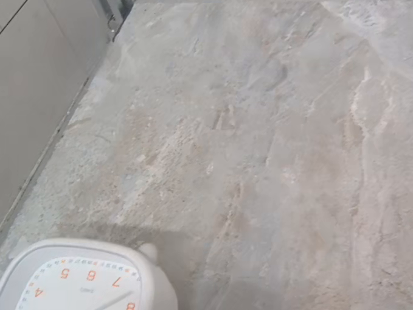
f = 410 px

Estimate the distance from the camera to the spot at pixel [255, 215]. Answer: Roughly 27.1 centimetres
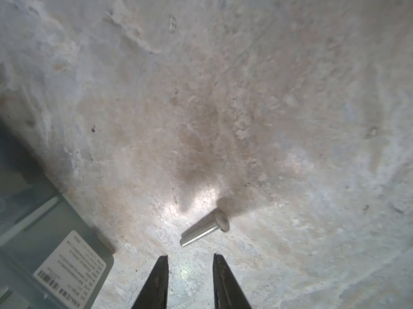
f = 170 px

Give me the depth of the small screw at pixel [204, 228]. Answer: Roughly 10.5 centimetres
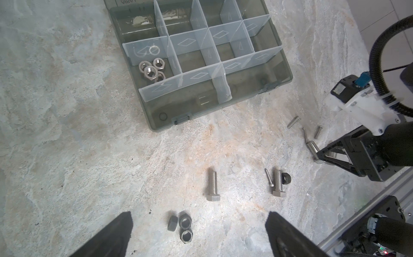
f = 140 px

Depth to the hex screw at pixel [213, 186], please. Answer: Roughly 27.4 centimetres
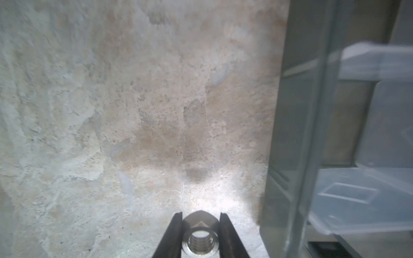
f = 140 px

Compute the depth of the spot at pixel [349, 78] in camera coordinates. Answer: Roughly 10.4 centimetres
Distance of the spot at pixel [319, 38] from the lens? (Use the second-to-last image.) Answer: Roughly 39.6 centimetres
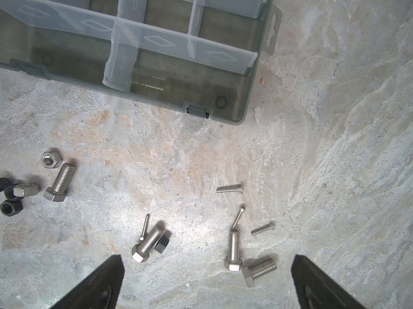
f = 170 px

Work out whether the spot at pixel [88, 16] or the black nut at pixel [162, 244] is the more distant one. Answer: The black nut at pixel [162, 244]
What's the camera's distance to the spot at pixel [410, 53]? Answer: Roughly 23.2 centimetres
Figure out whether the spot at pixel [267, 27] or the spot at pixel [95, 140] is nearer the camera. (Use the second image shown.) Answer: The spot at pixel [267, 27]
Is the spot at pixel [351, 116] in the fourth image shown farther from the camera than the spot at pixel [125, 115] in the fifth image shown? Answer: No
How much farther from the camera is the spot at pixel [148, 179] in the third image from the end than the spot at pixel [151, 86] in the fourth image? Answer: 15.2 centimetres
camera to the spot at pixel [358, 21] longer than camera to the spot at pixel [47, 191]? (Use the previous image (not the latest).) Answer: No
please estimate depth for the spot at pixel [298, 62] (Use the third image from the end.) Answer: Roughly 37.0 centimetres
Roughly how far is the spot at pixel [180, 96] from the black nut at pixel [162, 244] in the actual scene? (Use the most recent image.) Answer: Roughly 19.4 centimetres
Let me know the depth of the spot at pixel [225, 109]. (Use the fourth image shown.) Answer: Roughly 11.2 centimetres
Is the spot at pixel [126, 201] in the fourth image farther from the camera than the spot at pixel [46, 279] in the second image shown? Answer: Yes
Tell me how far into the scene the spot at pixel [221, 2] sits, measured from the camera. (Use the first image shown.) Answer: Roughly 45.0 centimetres
